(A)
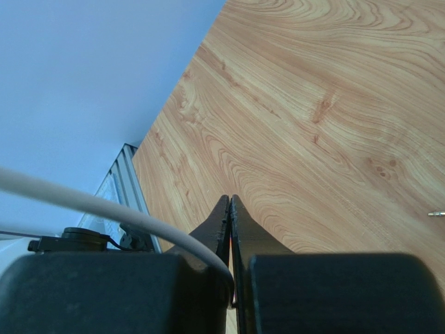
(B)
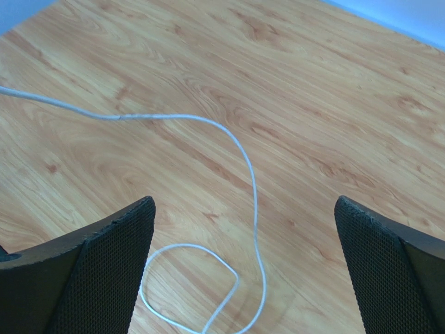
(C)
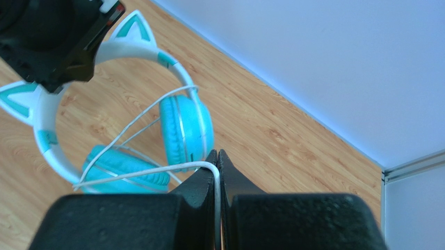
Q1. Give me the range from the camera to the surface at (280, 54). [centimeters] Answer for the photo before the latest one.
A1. Looks like 55.1 centimeters.

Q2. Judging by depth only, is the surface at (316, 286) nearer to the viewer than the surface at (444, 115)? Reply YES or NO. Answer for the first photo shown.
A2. YES

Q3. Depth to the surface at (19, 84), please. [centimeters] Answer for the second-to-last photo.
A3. It's roughly 57.5 centimeters from the lens.

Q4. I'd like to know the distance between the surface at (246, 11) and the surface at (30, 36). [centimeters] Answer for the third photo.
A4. About 58.0 centimeters, straight-line.

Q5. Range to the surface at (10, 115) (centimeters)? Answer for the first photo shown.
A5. Roughly 53.1 centimeters from the viewpoint.

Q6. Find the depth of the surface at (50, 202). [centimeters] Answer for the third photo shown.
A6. Somewhere near 35.7 centimeters.

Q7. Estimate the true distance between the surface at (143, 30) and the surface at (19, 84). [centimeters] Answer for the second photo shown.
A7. Straight line: 25.0 centimeters.

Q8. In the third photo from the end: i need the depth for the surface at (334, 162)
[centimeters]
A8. The surface at (334, 162) sits about 26.8 centimeters away.

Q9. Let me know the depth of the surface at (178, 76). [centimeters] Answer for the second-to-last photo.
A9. Roughly 54.8 centimeters.

